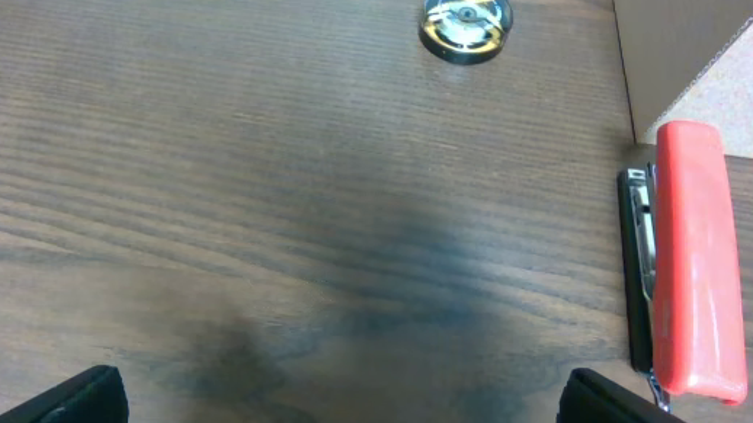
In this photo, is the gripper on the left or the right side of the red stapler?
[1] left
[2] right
[1]

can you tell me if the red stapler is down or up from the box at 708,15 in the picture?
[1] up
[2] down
[2]

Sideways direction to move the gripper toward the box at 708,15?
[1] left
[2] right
[2]

